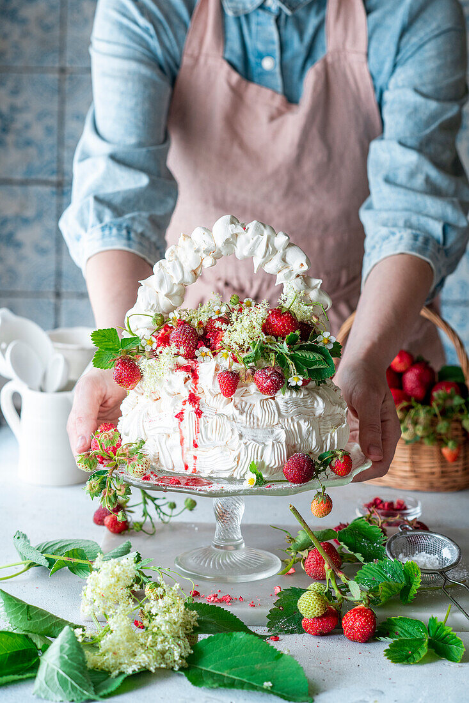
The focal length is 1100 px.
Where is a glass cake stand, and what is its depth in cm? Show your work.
Pixel: (231, 516)
Opposite edges: (176, 558), (370, 465)
Span in pixels = √((370 − 176)² + (558 − 465)²) = 215 px
True span ≈ 22.2 cm
Distance from the camera = focal length × true span ÷ span in pixels = 1100 × 22.2 ÷ 215 = 113.6 cm
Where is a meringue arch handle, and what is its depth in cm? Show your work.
Pixel: (214, 250)
Opposite edges: (140, 281), (303, 252)
Span in pixels = √((303 − 140)² + (281 − 252)²) = 166 px
True span ≈ 16.3 cm
Distance from the camera = focal length × true span ÷ span in pixels = 1100 × 16.3 ÷ 166 = 108.0 cm
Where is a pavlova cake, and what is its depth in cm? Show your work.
Pixel: (229, 361)
Opposite edges: (226, 216), (231, 477)
Span in pixels = √((231 − 226)² + (477 − 216)²) = 261 px
True span ≈ 25.4 cm
Distance from the camera = focal length × true span ÷ span in pixels = 1100 × 25.4 ÷ 261 = 107.0 cm
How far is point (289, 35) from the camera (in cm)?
148.5
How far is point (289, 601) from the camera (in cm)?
105.1
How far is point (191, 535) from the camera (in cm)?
124.5
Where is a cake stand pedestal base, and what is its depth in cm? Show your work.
Pixel: (228, 550)
Opposite edges: (174, 560), (274, 555)
Span in pixels = √((274 − 174)² + (560 − 555)²) = 100 px
True span ≈ 10.4 cm
Distance from the camera = focal length × true span ÷ span in pixels = 1100 × 10.4 ÷ 100 = 114.4 cm
